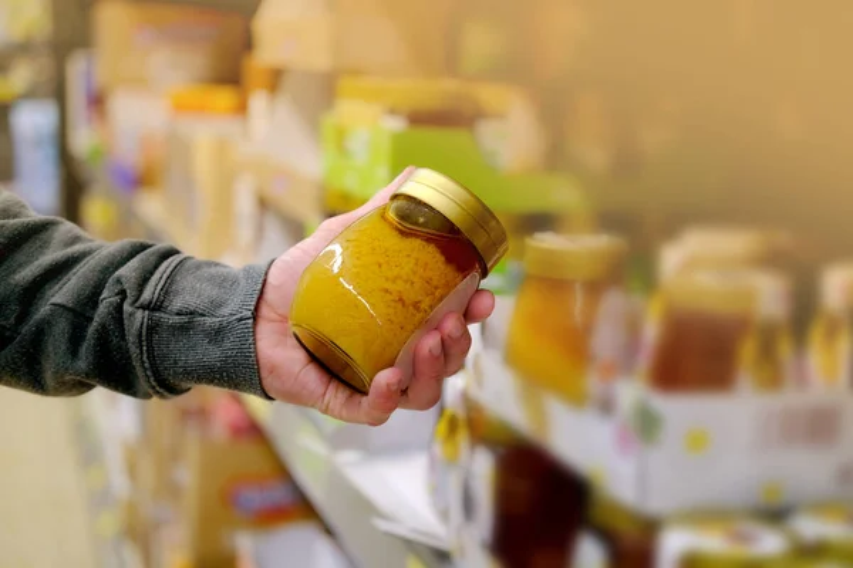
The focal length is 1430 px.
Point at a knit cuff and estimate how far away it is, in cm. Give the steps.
Pixel: (204, 328)
Edges: (185, 391), (218, 264)
Size in the image = sqrt((218 - 185)^2 + (391 - 264)^2) = 131 px
Physical size ≈ 7.7 cm
Depth = focal length * physical size / size in the image = 1430 * 7.7 / 131 = 84.1 cm
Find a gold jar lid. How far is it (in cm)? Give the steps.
Pixel: (459, 212)
Edges: (412, 173), (505, 250)
Size in the image = sqrt((505 - 412)^2 + (250 - 173)^2) = 121 px
Physical size ≈ 6.1 cm
Depth = focal length * physical size / size in the image = 1430 * 6.1 / 121 = 72.1 cm
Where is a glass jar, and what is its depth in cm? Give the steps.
Pixel: (395, 277)
Edges: (316, 357), (475, 198)
Size in the image = sqrt((475 - 316)^2 + (357 - 198)^2) = 225 px
Physical size ≈ 11.3 cm
Depth = focal length * physical size / size in the image = 1430 * 11.3 / 225 = 71.8 cm
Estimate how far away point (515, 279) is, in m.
0.829
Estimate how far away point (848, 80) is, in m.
0.586
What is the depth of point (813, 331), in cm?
60.0
